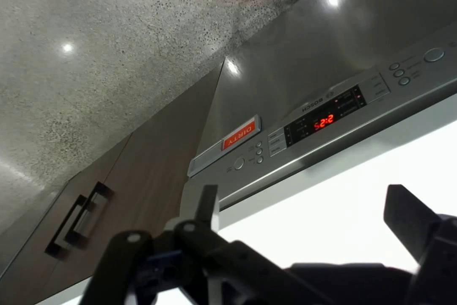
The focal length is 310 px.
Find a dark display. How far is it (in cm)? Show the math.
Location: (349, 101)
Endpoints: (285, 136), (362, 94)
Size in the image = √((362 - 285)² + (136 - 94)²) = 88 px
Physical size ≈ 12.0 cm
Distance = focal length · physical size / size in the image = 310 · 12.0 / 88 = 42.3 cm
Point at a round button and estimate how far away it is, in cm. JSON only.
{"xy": [404, 81], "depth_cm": 36.9}
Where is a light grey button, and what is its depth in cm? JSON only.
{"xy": [434, 54], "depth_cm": 36.3}
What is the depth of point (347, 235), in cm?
45.4
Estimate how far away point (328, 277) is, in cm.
9.1
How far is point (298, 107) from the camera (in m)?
0.50
